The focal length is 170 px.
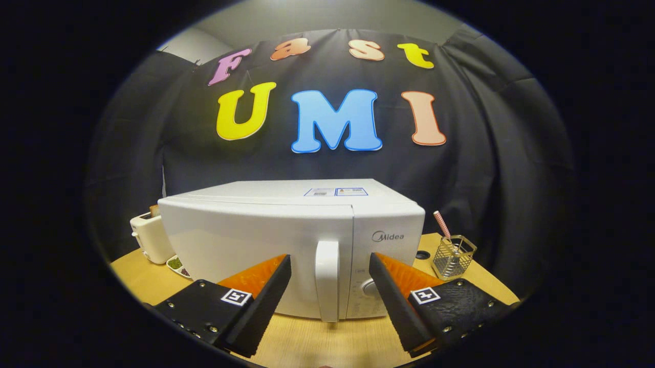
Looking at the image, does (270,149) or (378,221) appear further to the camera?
(270,149)

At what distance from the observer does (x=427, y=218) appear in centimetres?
60.1

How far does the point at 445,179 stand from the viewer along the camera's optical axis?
22.46 inches

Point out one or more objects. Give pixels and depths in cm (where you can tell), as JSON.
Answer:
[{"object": "table", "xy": [327, 342]}, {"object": "knob", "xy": [369, 287], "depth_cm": 16.0}, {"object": "toaster", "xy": [149, 237]}, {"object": "microwave", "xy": [291, 240], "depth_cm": 15.3}, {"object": "wire holder", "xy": [453, 256]}, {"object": "straw", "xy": [441, 225]}]

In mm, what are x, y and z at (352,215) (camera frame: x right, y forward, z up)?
(18, 147, -26)

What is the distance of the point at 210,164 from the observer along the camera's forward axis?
63.4 centimetres

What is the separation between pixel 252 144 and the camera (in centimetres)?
62.5

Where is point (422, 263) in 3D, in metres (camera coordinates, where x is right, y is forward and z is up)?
(0.236, 0.350, -0.219)

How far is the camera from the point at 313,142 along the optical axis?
2.009ft

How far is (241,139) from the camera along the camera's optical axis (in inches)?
24.52

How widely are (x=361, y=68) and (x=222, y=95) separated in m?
0.722

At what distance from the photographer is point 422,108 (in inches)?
21.59

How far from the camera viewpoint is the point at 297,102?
595 millimetres

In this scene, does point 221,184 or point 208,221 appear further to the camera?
point 221,184

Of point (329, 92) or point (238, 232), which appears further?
point (329, 92)

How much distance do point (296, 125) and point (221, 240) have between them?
0.582m

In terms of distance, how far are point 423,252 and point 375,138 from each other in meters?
0.482

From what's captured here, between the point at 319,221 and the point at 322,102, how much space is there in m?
0.622
